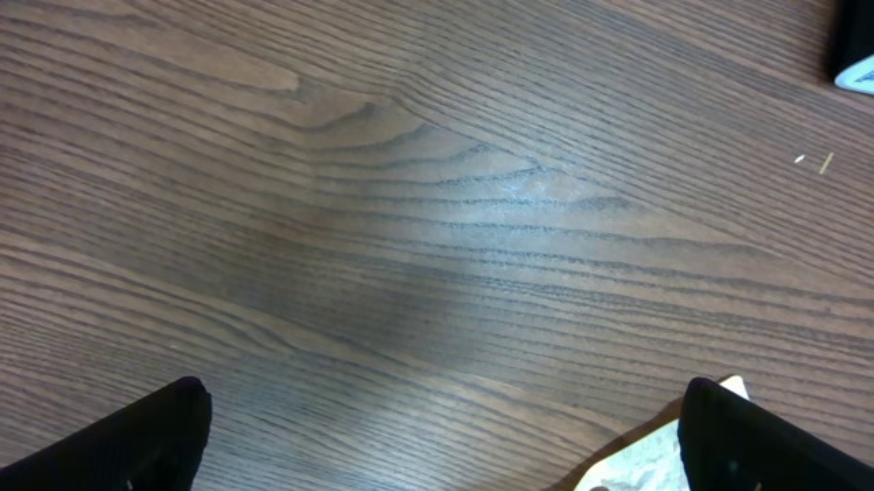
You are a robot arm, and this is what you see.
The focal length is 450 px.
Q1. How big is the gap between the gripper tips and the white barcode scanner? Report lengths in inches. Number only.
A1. 11.4

